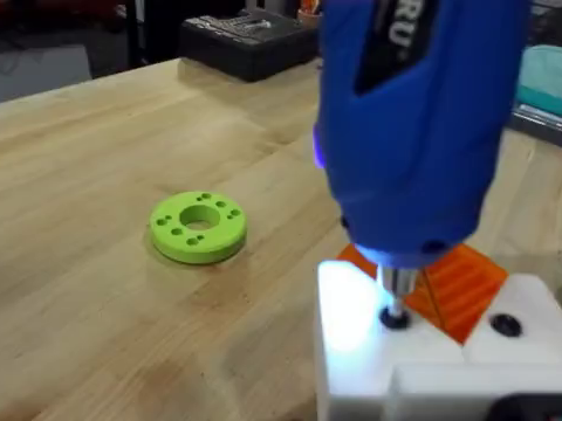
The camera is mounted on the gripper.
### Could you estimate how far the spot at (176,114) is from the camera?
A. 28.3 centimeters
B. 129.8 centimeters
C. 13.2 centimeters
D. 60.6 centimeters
D.

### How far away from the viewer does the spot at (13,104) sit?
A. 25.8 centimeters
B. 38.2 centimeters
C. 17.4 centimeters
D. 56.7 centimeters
D.

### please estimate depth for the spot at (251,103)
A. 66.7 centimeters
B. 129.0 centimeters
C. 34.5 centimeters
A.

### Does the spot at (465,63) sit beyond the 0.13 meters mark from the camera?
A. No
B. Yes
A.

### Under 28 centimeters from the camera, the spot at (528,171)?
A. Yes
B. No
B.

